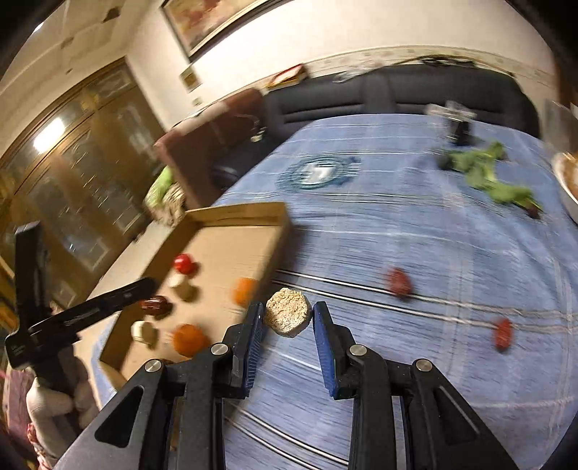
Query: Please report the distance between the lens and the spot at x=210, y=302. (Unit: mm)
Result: Around 257 mm.
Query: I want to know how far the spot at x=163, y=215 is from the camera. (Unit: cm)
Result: The camera is 219.1 cm from the spot at x=163, y=215.
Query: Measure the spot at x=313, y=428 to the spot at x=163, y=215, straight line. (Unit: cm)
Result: Best guess: 253.0 cm.
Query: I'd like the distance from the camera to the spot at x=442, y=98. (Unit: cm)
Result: 71.4 cm or so.
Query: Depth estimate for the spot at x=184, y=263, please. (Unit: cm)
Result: Roughly 29.1 cm from the viewpoint.
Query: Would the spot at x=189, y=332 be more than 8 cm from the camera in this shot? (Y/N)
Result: Y
